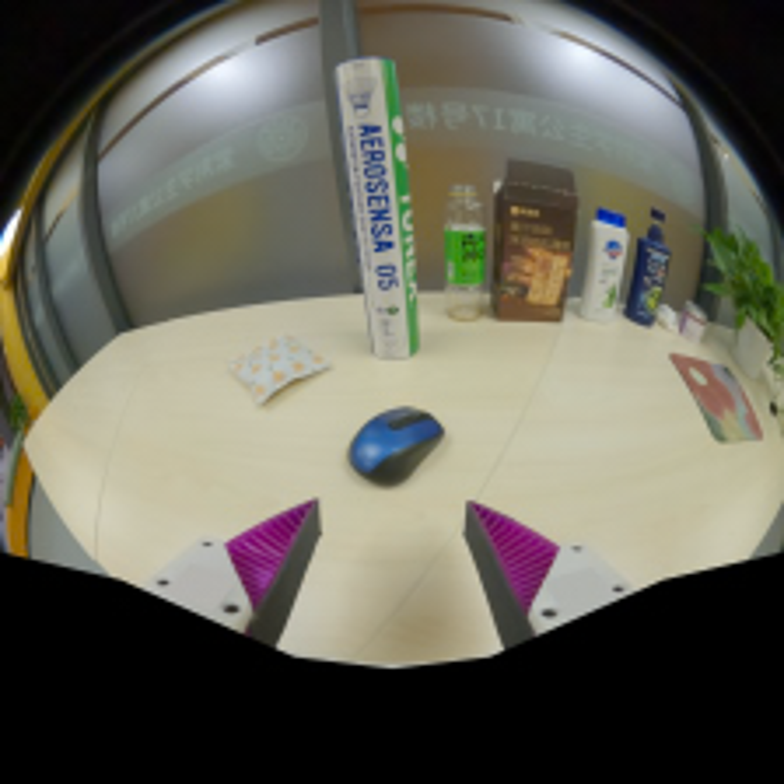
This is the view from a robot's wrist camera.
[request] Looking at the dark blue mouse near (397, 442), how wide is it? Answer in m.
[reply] 0.075
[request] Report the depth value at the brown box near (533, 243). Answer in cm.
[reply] 36.4
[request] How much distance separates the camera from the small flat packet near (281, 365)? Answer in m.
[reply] 0.369
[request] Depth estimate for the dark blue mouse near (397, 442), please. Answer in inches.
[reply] 9.9
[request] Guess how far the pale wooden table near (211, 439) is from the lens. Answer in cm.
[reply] 31.6
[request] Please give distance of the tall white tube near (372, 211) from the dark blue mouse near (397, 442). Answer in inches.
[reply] 9.0
